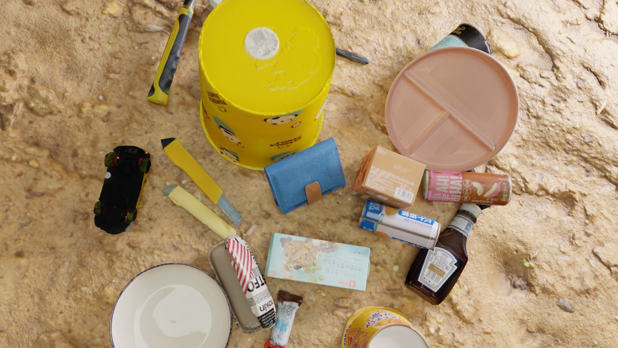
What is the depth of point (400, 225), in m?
0.754
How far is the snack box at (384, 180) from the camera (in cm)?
78.5
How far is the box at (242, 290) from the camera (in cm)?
74.1
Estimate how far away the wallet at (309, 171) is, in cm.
77.3
